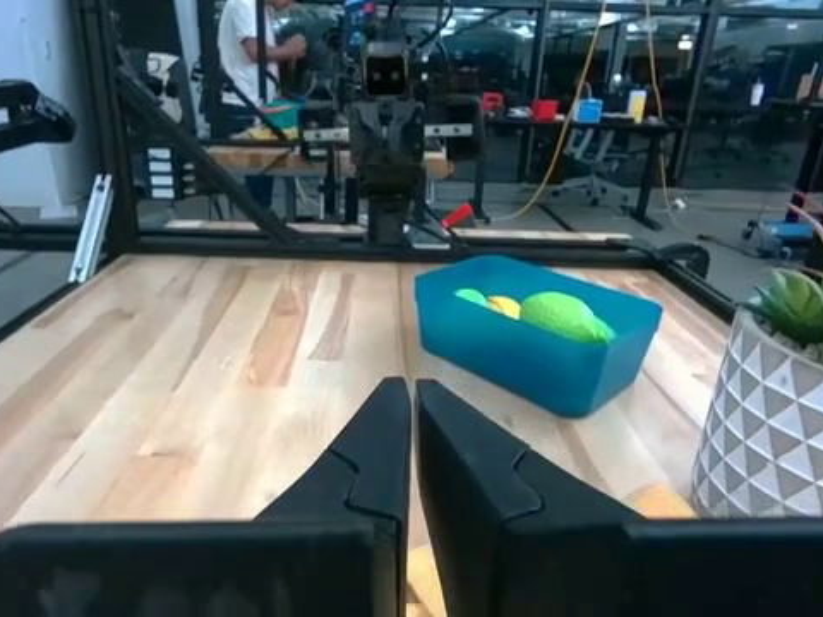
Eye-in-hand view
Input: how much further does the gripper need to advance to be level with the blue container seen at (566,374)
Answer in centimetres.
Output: Close to 27.4 centimetres.
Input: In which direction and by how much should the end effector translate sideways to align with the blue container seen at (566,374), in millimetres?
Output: 134 millimetres right to line up with the blue container seen at (566,374).
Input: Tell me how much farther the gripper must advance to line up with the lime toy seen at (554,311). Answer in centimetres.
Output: 32.2 centimetres in the pointing direction.
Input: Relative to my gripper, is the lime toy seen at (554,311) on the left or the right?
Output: Right for the lime toy seen at (554,311).
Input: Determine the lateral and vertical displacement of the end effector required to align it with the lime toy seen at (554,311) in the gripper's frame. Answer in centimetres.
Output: Aligning the claw with the lime toy seen at (554,311) in the gripper frame takes 13.6 centimetres right and 10.4 centimetres down.
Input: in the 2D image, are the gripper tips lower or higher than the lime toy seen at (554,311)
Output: In the 2D image, the gripper tips appear lower than the lime toy seen at (554,311).
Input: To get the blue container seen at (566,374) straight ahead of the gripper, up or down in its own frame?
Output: In gripper coordinates, pointing straight at the blue container seen at (566,374) requires the gripper to move down.
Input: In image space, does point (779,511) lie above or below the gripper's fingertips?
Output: In the camera image, point (779,511) is below the gripper's fingertips.
